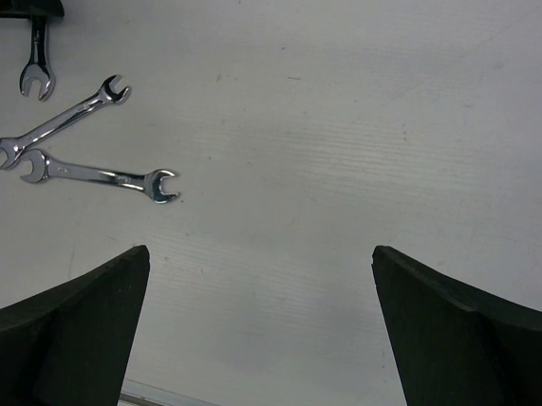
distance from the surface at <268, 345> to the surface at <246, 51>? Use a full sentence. The direct distance between the surface at <268, 345> and the surface at <246, 51> works out to 9 inches.
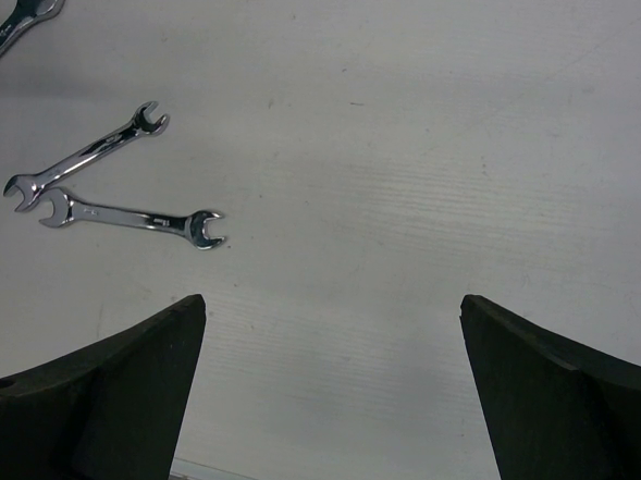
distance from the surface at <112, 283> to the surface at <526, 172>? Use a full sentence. The direct distance between the surface at <112, 283> and the surface at <526, 172> works out to 12 inches.
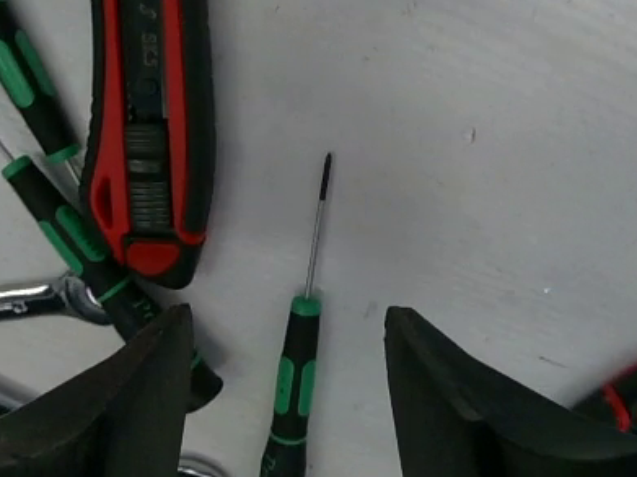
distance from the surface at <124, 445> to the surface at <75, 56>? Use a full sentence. The direct distance between the surface at <124, 445> and the surface at <75, 56> works out to 5 inches.
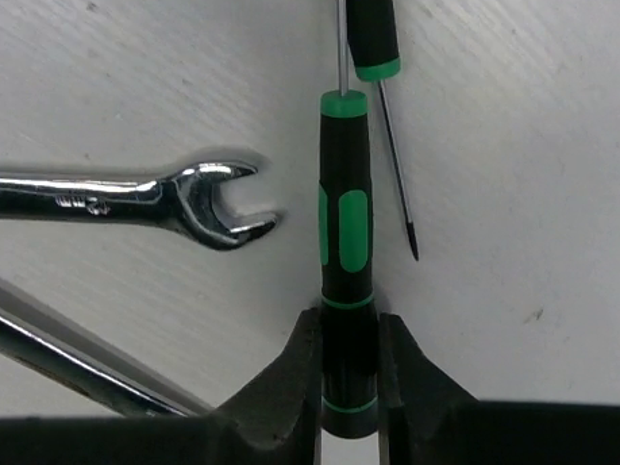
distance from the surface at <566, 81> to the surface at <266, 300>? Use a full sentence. The direct distance between the surface at <566, 81> and the surface at <266, 300> works out to 4 inches.
